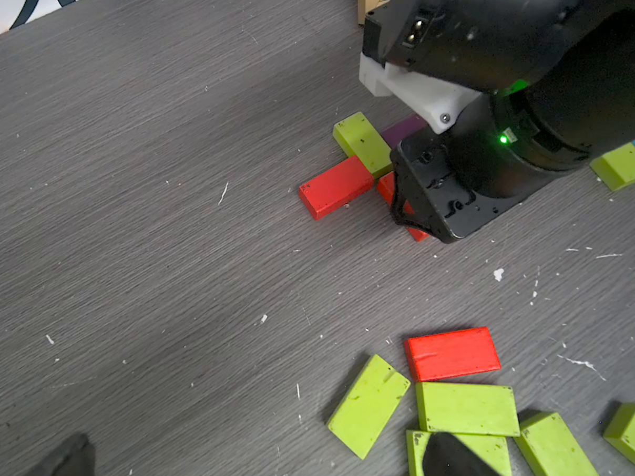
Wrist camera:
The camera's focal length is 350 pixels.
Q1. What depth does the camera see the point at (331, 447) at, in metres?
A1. In camera coordinates, the point at (331, 447) has a depth of 0.245 m.

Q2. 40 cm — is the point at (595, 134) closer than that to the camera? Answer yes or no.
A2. yes

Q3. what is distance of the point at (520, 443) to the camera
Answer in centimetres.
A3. Looking through the camera, the point at (520, 443) is about 25.7 cm away.

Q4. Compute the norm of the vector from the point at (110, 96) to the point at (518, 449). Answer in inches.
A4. In the real scene, the point at (110, 96) and the point at (518, 449) are separated by 18.3 in, point to point.

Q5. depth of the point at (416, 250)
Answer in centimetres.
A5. The point at (416, 250) sits 31.4 cm from the camera.

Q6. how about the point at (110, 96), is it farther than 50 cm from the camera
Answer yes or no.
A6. no

